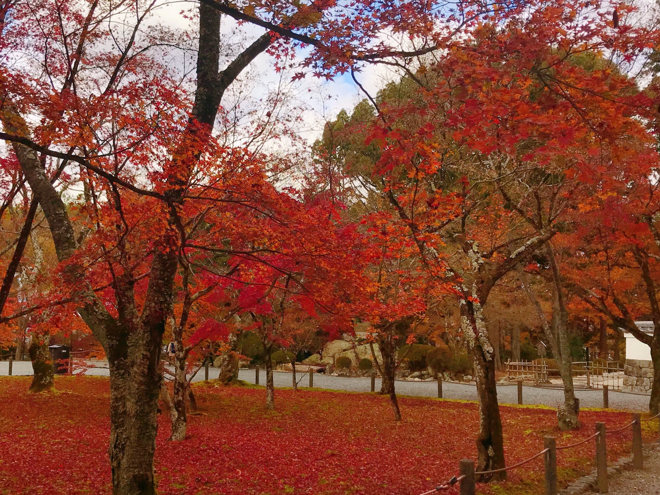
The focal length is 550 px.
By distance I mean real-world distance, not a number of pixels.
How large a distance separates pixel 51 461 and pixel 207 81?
21.8ft

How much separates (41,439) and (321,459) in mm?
5428

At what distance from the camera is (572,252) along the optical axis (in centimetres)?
1791

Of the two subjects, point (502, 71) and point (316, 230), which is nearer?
point (502, 71)

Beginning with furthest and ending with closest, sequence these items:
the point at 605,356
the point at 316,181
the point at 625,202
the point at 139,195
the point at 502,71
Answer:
the point at 605,356 → the point at 316,181 → the point at 625,202 → the point at 139,195 → the point at 502,71

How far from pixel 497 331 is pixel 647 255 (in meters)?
13.3

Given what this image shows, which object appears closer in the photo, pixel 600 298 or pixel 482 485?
pixel 482 485

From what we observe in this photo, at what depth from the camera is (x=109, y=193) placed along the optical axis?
6.33m

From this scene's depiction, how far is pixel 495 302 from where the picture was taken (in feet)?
81.4

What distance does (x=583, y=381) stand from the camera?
86.5 ft

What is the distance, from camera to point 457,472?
947 cm

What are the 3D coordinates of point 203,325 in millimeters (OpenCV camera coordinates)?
(-3150, 1948, 13461)

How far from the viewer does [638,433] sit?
10.4 m

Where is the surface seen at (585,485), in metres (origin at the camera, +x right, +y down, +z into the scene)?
(3.86, 3.63, 8.70)

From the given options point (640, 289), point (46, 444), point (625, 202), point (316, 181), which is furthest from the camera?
point (640, 289)

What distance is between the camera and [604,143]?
779cm

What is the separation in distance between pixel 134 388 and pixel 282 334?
13.5 m

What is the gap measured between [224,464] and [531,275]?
19.3 metres

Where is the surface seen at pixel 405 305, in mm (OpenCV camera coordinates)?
(1849, 1451, 13947)

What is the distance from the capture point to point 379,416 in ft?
50.4

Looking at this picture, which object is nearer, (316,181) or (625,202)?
(625,202)

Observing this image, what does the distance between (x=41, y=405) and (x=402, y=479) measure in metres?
10.3

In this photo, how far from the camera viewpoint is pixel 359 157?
59.8ft
